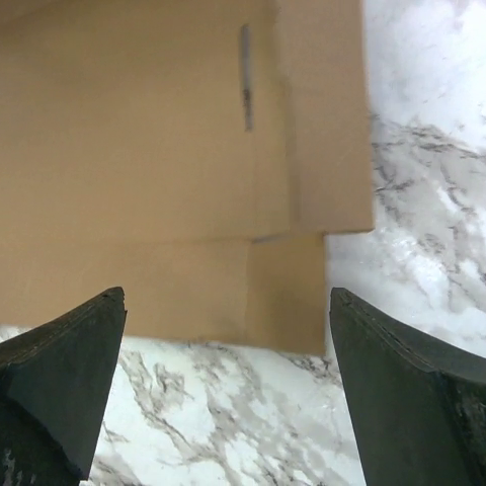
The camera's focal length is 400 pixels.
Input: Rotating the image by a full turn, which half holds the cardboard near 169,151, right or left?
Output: left
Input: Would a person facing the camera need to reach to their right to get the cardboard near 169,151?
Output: yes
